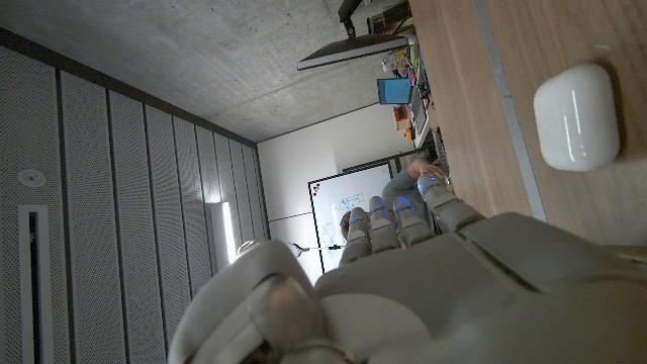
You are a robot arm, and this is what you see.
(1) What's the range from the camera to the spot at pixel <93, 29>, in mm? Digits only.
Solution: 1131
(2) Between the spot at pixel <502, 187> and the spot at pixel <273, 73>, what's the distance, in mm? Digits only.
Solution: 1754
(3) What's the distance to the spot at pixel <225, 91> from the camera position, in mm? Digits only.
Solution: 1808
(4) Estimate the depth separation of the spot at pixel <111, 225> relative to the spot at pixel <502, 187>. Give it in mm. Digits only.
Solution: 1048
